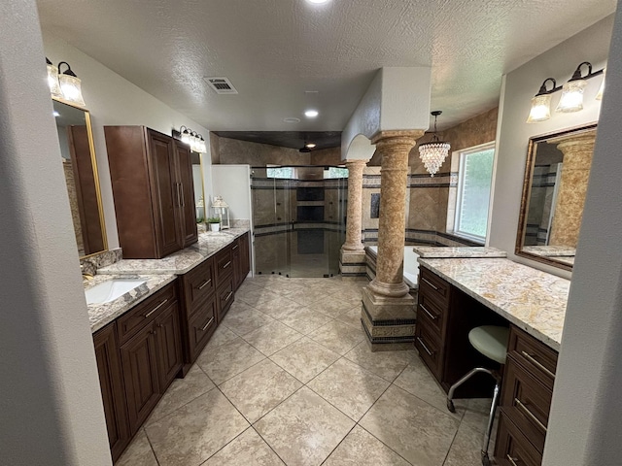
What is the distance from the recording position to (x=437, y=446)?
147cm

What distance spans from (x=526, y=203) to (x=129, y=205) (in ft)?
10.4

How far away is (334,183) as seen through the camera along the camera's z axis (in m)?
4.95

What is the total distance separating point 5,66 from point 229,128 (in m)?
3.61

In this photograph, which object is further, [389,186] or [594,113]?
[389,186]

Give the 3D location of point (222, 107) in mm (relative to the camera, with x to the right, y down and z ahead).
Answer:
(-1031, -1459, 2885)

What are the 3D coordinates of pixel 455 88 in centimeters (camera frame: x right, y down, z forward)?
(144, -144, 249)

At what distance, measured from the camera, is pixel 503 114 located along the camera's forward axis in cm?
216

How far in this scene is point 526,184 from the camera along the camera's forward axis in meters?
1.94

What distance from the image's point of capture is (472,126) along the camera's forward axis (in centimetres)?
353

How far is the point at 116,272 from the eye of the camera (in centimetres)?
184

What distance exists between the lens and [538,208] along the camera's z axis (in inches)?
73.0

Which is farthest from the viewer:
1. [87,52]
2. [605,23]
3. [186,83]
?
[186,83]

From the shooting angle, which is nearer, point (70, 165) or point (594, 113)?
point (594, 113)

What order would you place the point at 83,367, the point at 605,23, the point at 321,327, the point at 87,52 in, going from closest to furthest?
the point at 83,367, the point at 605,23, the point at 87,52, the point at 321,327

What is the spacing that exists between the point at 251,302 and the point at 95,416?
2.57 m

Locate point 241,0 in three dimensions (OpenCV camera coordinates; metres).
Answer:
(-0.35, -1.19, 1.27)

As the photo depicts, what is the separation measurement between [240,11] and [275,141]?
3.61m

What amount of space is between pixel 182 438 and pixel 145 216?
160 centimetres

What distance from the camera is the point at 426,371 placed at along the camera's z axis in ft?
6.79

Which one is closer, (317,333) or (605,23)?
(605,23)

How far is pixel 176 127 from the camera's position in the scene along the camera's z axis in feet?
10.1

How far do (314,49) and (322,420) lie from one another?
2.51m
